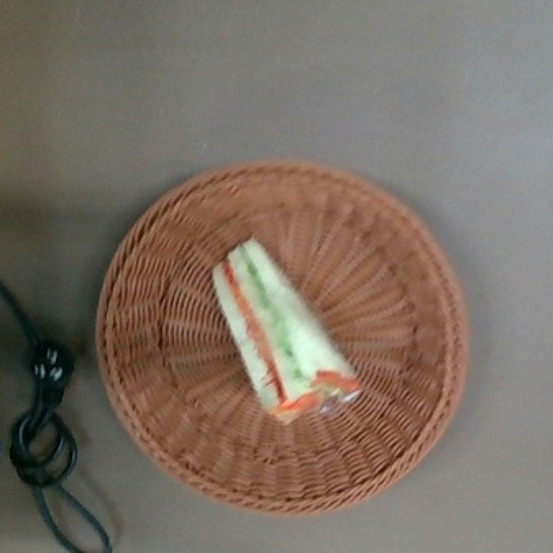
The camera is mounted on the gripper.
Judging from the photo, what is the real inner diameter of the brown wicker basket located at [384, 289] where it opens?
approximately 27.1 cm

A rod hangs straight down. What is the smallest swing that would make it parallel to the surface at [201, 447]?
approximately 44°

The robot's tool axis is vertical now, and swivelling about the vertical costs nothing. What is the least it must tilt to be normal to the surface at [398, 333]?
approximately 3°

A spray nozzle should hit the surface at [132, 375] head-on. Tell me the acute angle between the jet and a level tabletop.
approximately 46°

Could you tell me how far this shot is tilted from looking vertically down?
approximately 13°

